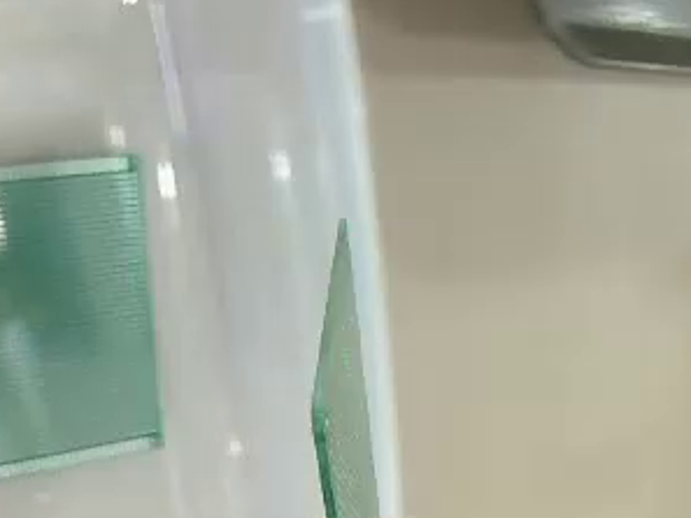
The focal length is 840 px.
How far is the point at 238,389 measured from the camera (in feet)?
1.18

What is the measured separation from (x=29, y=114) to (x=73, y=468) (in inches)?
5.63

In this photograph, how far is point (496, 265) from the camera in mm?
423

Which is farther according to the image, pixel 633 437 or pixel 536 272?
pixel 633 437

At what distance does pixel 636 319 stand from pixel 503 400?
10.8cm

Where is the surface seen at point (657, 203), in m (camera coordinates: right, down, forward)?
(0.184, -0.036, 0.477)

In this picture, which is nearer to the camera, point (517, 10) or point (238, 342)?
point (238, 342)

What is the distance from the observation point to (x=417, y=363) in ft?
1.34

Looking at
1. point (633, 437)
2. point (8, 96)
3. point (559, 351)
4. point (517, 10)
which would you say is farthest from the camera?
point (633, 437)

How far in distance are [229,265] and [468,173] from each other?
0.422ft

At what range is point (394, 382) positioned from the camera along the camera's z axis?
405 mm

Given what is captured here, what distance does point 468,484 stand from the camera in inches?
17.26

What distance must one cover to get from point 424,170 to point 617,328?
0.558 feet

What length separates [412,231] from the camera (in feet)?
1.29

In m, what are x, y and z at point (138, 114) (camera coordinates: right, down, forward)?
(-0.080, -0.057, 0.320)

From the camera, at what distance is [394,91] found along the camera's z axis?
14.86 inches

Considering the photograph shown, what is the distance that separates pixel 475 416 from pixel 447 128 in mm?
151

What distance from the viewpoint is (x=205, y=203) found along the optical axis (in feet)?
1.12

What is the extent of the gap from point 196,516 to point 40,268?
0.434 feet

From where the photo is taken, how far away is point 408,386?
1.341 ft

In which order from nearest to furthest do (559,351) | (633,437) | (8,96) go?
(8,96) → (559,351) → (633,437)

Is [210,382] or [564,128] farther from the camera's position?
[564,128]

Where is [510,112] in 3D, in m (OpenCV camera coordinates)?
(0.082, -0.074, 0.412)
